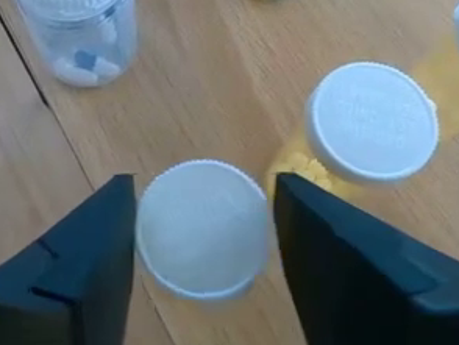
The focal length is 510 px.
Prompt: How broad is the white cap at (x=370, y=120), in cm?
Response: 2.7 cm

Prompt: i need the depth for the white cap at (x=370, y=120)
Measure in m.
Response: 0.103 m

